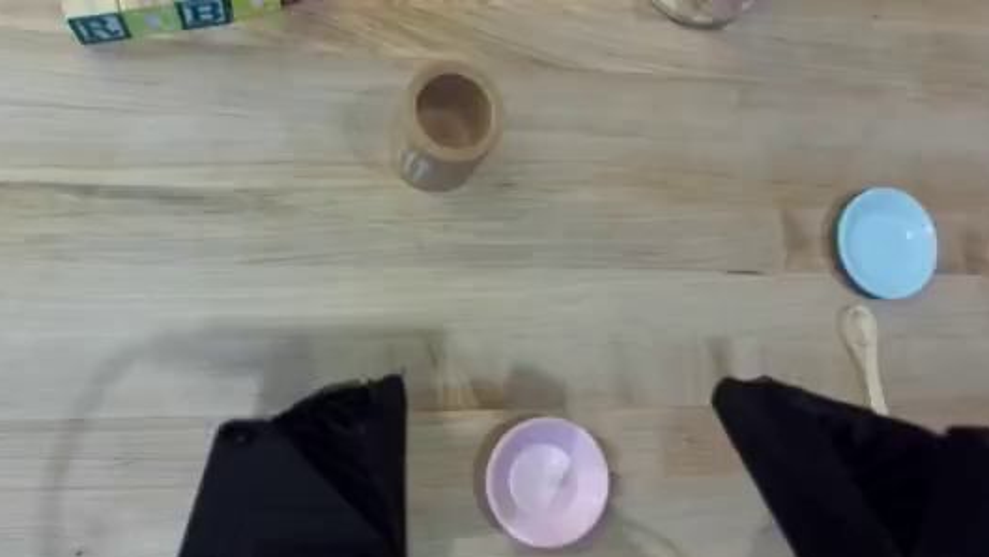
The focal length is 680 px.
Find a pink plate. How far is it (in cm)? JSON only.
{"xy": [550, 481], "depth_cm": 42.8}
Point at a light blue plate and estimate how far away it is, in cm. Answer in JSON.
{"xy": [887, 243], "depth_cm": 48.3}
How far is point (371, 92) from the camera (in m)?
0.436
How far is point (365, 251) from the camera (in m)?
0.426
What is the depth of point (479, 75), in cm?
38.8
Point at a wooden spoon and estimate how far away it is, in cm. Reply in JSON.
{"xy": [862, 346], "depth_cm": 47.7}
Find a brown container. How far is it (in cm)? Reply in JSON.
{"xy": [451, 124], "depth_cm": 42.3}
